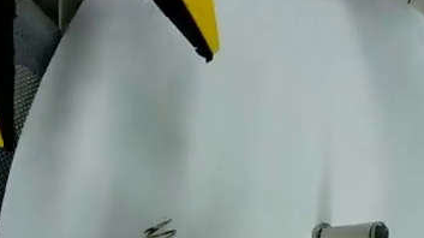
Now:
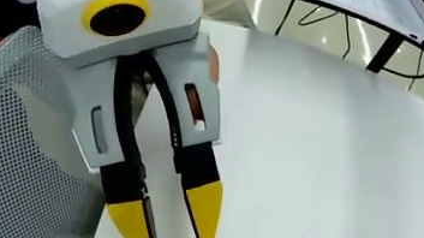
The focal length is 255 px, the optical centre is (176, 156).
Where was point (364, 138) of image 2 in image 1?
[372, 37]
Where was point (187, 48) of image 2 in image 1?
out of view
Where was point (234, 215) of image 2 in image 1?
[212, 121]
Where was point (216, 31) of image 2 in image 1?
out of view
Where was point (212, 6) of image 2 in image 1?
out of view
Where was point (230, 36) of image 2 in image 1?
out of view
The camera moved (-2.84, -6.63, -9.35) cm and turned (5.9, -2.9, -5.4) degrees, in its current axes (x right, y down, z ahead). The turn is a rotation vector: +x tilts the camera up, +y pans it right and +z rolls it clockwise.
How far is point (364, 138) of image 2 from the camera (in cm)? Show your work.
Match in image 1: (372, 37)
Lens distortion: too large to triangulate
Depth by eye ~ 29.1 cm
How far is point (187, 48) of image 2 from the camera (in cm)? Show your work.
Match in image 1: out of view, so can't triangulate
Depth by eye ~ 13.4 cm
